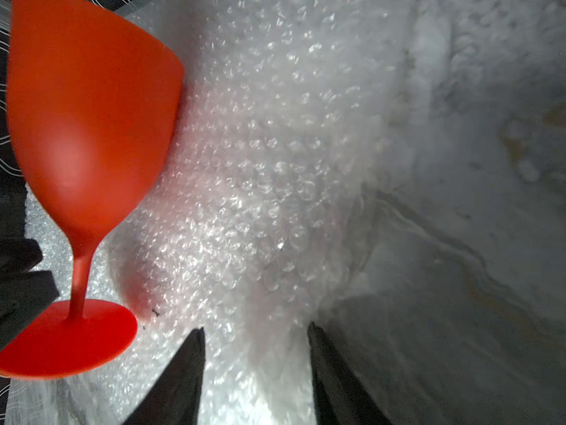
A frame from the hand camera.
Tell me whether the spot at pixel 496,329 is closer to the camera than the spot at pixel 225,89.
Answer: Yes.
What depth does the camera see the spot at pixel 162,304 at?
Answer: 5.9 inches.
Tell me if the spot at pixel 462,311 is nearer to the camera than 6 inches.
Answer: Yes.
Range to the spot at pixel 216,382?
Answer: 4.8 inches.
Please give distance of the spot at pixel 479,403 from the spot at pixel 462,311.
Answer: 0.9 inches.
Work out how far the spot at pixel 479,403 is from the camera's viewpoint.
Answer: 2.9 inches.
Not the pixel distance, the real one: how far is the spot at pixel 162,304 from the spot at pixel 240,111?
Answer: 4.8 inches.
